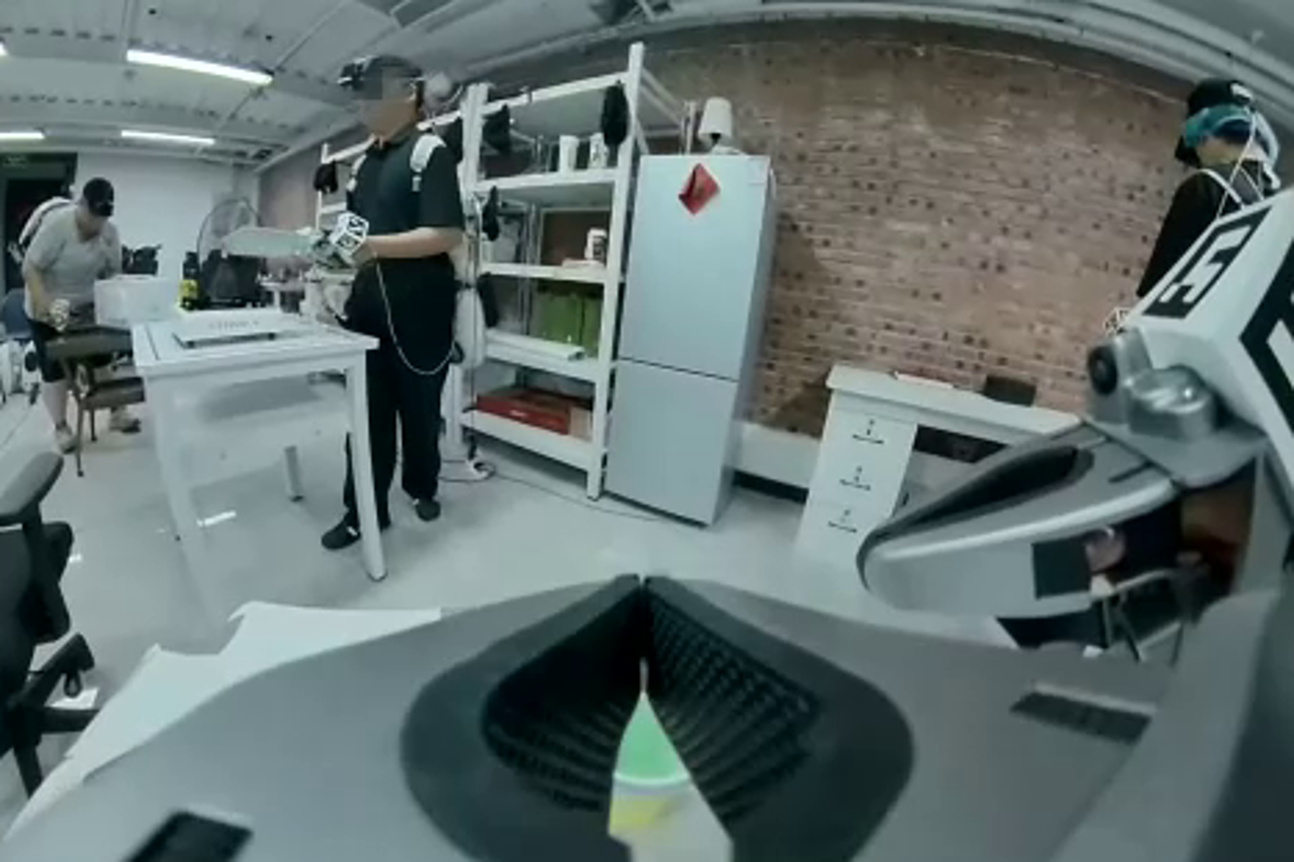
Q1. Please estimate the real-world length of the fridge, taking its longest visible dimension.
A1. Maybe 1.44 m.

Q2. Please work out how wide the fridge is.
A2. Looks like 0.54 m.

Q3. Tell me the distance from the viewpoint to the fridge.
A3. 1.49 m from the camera.

